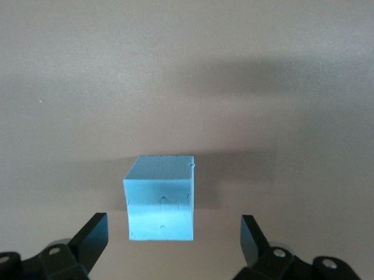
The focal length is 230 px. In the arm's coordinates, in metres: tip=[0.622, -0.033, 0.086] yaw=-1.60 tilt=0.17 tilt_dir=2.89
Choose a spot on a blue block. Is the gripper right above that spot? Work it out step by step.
Blue block: at (160, 198)
Going straight down, the gripper lands at: (177, 207)
Error right in the picture ≈ -0.014 m
Error up in the picture ≈ 0.010 m
Picture right, in the arm's axes = (cos(yaw), sin(yaw)) = (cos(-1.60), sin(-1.60)) = (-0.029, -1.000)
Picture up, in the arm's axes = (-sin(yaw), cos(yaw)) = (1.000, -0.029)
Move = error right × picture right + error up × picture up = -0.014 × (-0.029, -1.000) + 0.010 × (1.000, -0.029) = (0.010, 0.014) m
New position = tip + move = (0.622, -0.033) + (0.010, 0.014) = (0.632, -0.019) m
Distance to move = √(0.010² + 0.014²) = 0.017 m
Lined up (within 0.02 m)? 0.017 < 0.02, so yes
